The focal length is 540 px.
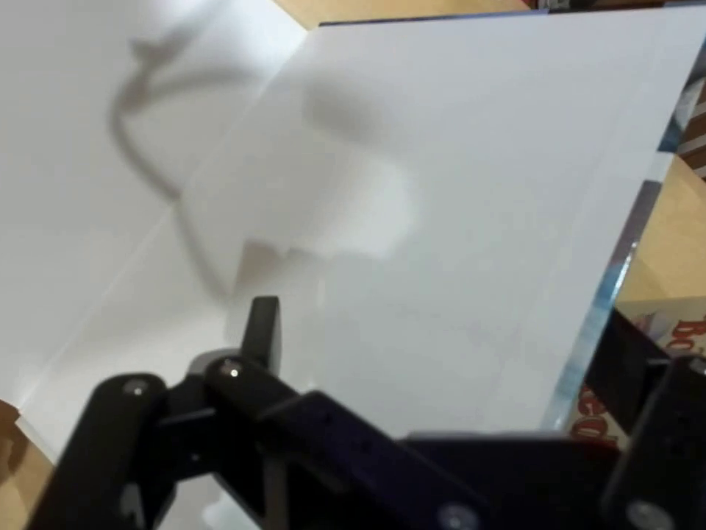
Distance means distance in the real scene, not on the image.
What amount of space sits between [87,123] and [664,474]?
0.271 meters

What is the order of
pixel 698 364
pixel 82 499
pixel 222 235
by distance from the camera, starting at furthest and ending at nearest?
pixel 222 235 > pixel 698 364 > pixel 82 499

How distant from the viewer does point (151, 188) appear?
0.268 meters

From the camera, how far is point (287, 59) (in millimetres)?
306

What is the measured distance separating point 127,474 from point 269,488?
0.025 metres

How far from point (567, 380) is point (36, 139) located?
0.250m

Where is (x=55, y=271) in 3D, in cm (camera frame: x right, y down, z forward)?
(-13.9, 0.3, 24.6)

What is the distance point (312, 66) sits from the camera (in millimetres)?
284

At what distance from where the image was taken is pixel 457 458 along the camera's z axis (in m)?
0.092

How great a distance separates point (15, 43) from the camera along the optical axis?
0.830 ft

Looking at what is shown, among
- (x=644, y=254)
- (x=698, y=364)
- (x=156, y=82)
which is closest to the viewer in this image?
(x=698, y=364)

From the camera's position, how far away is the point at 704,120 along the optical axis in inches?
46.54

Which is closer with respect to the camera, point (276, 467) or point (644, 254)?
point (276, 467)

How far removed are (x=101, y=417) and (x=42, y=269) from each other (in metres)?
0.180

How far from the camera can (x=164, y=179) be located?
27.1 cm

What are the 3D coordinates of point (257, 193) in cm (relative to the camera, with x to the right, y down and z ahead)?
(-4.4, -3.2, 24.2)

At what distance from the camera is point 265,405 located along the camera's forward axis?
0.323 feet

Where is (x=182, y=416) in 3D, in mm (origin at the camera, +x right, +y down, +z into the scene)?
(-35, 31, 108)

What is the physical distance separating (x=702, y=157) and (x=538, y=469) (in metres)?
1.414

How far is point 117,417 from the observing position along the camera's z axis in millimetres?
96

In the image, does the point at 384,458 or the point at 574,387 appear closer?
the point at 384,458

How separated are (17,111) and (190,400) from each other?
0.211 metres

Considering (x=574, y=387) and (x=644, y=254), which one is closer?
(x=574, y=387)
